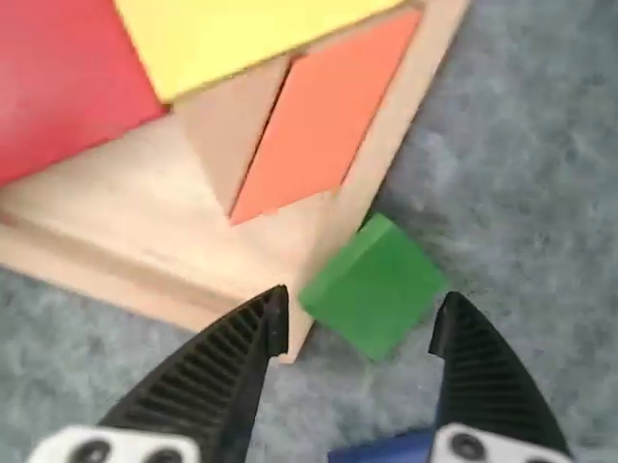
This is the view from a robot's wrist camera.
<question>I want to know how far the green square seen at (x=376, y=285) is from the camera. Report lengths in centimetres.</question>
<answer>13.3 cm.</answer>
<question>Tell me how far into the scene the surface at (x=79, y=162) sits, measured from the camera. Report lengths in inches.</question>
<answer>5.4 in.</answer>
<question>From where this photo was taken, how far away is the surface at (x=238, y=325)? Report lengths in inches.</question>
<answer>4.3 in.</answer>
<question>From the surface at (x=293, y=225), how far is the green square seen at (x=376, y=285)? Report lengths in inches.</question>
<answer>1.3 in.</answer>
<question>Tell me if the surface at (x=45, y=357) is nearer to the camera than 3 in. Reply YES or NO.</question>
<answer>NO.</answer>
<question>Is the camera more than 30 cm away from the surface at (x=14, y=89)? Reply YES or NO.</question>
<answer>NO.</answer>
